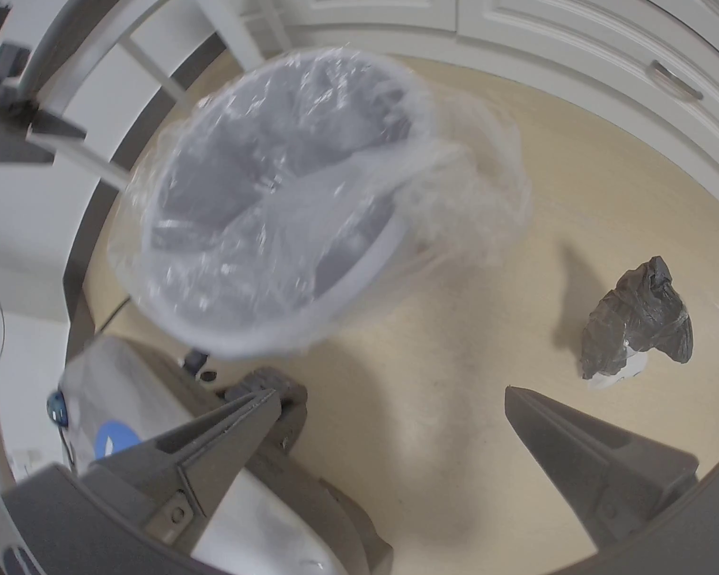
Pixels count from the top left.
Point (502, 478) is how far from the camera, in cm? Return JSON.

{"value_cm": 25.5}

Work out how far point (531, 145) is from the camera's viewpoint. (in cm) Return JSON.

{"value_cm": 31.6}

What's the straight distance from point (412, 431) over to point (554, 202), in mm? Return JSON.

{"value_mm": 399}

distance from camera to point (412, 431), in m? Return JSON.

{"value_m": 0.303}

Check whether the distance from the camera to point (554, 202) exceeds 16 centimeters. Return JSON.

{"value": true}

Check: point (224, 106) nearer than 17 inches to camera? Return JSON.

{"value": true}

